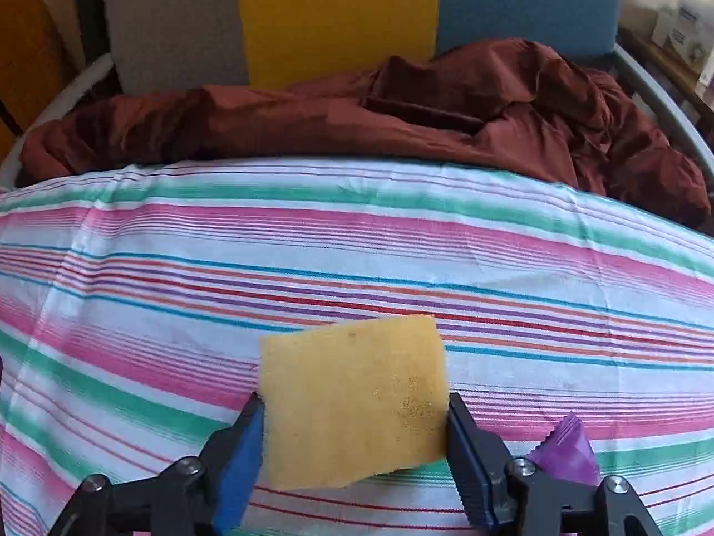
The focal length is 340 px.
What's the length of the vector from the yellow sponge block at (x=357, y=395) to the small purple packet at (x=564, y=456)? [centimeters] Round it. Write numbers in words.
Eight centimetres.
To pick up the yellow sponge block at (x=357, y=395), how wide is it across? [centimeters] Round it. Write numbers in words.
Six centimetres.
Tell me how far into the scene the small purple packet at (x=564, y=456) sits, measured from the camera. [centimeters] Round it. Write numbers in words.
Ten centimetres.
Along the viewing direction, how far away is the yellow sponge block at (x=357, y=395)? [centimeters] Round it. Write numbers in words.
Eleven centimetres.
